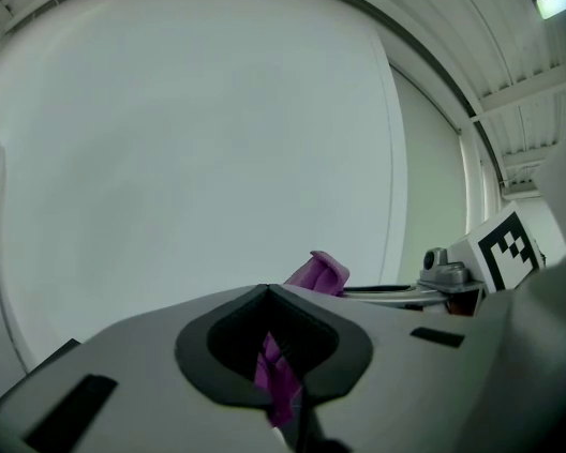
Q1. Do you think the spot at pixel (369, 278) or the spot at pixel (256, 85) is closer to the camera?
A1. spot at pixel (256, 85)

